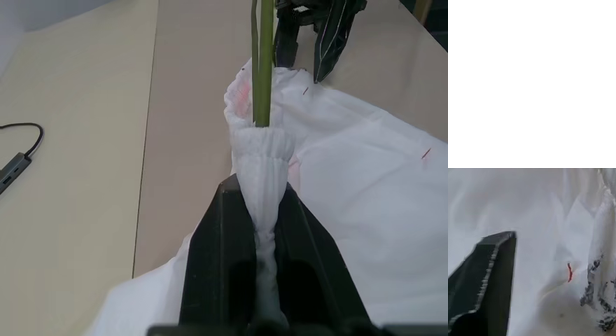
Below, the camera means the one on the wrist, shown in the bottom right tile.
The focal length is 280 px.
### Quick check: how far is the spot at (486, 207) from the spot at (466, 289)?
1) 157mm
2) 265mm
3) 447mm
1

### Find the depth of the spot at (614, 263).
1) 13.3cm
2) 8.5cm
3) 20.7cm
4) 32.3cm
2

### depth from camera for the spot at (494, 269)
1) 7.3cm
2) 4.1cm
1

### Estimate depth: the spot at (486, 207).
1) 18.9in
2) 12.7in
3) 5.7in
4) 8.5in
4

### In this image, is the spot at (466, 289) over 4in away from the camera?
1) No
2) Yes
1

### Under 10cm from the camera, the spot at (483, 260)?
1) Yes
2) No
1

